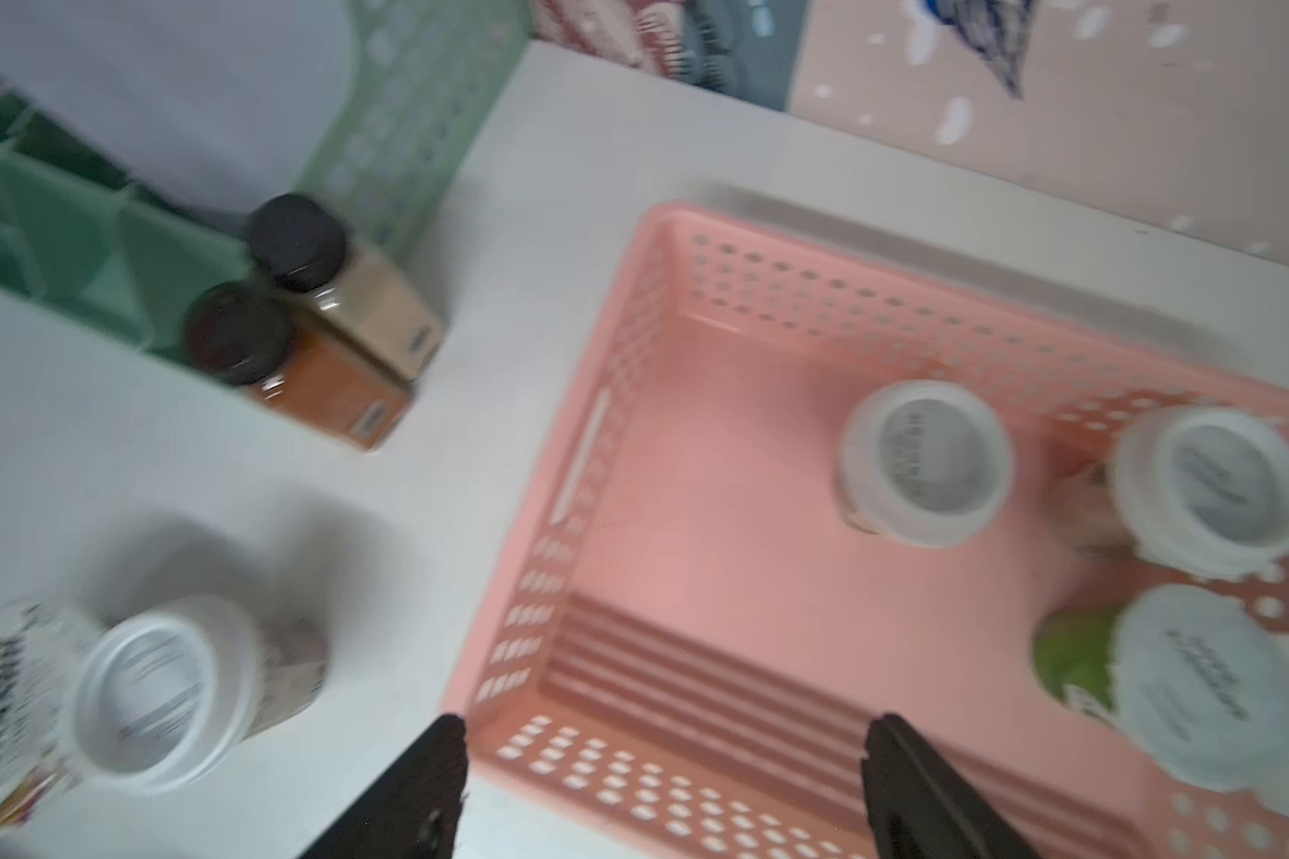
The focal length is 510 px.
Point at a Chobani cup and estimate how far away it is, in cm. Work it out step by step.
Pixel: (1168, 666)
Endpoints: (1131, 738), (1224, 598)
Span in pixels = √((1224 − 1131)² + (738 − 598)²) = 168 px
Real span ≈ 7.0 cm
Distance from the camera = focal length × real span / span in pixels = 510 × 7.0 / 168 = 21.2 cm
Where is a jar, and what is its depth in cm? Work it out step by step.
Pixel: (261, 345)
Endpoints: (271, 408), (319, 322)
Span in pixels = √((319 − 271)² + (408 − 322)²) = 98 px
Real span ≈ 4.2 cm
Distance from the camera = focal length × real span / span in pixels = 510 × 4.2 / 98 = 21.9 cm
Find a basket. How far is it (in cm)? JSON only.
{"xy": [698, 634], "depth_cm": 27.8}
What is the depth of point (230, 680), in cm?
20.8
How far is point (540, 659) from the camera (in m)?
0.270
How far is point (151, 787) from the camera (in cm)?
20.3
